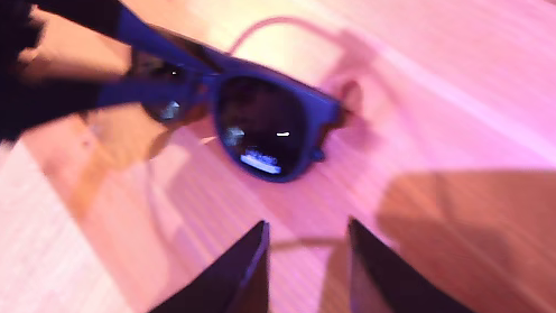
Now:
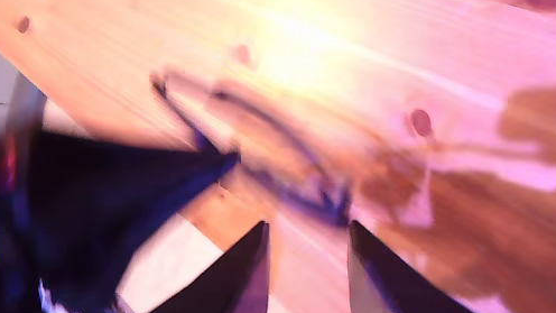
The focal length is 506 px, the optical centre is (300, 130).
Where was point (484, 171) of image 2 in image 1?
[413, 169]
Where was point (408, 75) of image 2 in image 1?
[350, 38]
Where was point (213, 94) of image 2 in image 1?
hidden
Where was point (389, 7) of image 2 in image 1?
out of view
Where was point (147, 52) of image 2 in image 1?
out of view
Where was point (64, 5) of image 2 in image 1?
out of view
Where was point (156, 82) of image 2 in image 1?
out of view
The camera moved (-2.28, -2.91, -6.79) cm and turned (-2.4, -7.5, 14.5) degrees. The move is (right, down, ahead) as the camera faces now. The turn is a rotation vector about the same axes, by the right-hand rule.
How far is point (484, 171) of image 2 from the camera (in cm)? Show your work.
In image 1: (413, 169)
Lens distortion: small
With the camera's turn undone = (413, 169) rotated by (2.4, 7.5, -14.5) degrees = (488, 110)
Parallax in y = 110 - 171 = -61 px
Pixels from centre = 110 - 130 = -20 px
Depth = (focal length * move down - pixels from centre * move ahead) / parallax = (506 * (-2.91) - (-20) * (-6.79)) / (-61) = (-1472.46 - 135.8) / (-61) = -1608.26 / (-61) = 26.4 cm
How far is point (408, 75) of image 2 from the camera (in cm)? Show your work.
In image 1: (350, 38)
Lens distortion: small
With the camera's turn undone = (350, 38) rotated by (2.4, 7.5, -14.5) degrees = (390, -4)
Parallax in y = -4 - 75 = -79 px
Pixels from centre = -4 - 130 = -134 px
Depth = (focal length * move down - pixels from centre * move ahead) / parallax = (506 * (-2.91) - (-134) * (-6.79)) / (-79) = (-1472.46 - 909.86) / (-79) = -2382.32 / (-79) = 30.2 cm
